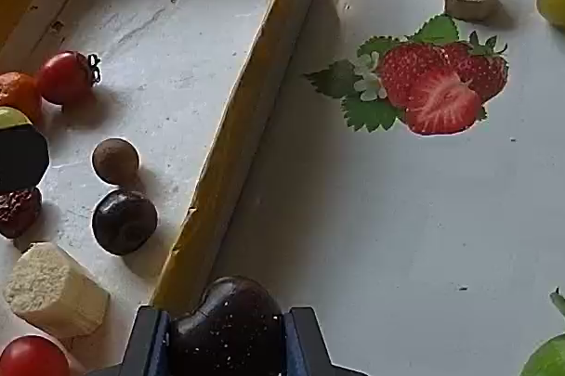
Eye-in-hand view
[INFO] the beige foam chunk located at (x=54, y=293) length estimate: 42 millimetres
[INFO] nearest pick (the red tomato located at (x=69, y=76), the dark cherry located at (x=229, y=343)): the dark cherry
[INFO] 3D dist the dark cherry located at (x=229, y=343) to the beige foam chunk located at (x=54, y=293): 116 millimetres
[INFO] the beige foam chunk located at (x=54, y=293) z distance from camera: 207 millimetres
